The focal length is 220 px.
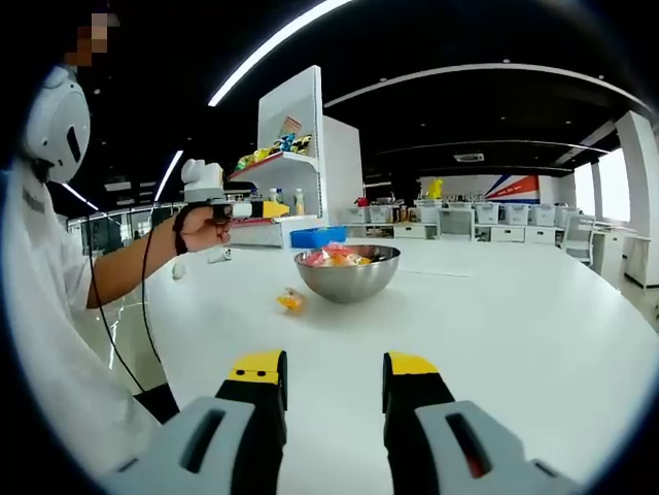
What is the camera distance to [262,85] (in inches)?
88.61

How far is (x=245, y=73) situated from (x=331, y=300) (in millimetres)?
2563

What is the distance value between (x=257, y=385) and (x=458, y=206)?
8.111 feet

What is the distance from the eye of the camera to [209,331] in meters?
0.29

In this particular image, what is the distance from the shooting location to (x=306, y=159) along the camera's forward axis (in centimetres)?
122.6

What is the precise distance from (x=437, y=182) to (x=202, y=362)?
8.438 feet

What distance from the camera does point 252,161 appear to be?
4.322ft

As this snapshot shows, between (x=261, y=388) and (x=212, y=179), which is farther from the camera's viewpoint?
(x=212, y=179)

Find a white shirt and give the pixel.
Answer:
[42, 310]

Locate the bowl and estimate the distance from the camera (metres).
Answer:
(347, 283), 0.329 metres

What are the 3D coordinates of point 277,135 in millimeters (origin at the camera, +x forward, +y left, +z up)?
(1506, 490, 893)

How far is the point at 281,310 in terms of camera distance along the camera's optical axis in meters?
0.38

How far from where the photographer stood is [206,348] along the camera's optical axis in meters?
0.24

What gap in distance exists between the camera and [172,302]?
0.40m

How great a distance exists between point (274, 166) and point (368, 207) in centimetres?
184.7

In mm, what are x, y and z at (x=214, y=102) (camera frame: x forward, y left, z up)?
(2019, 1639, 1917)

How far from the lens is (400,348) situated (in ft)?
0.80

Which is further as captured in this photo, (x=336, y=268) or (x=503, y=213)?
(x=503, y=213)

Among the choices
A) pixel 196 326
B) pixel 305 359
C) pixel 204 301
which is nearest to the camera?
pixel 305 359
